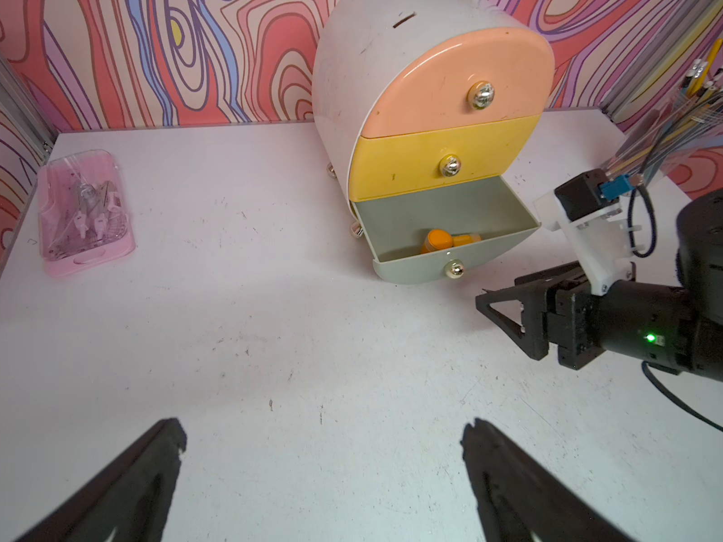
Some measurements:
From the viewpoint of this photo, the yellow drawer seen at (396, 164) is 32 cm away.
Relative to my fingers, the yellow drawer is on my right.
In the eye-in-hand camera, the up/down gap between the gripper's aim and the yellow drawer is 3 cm up.
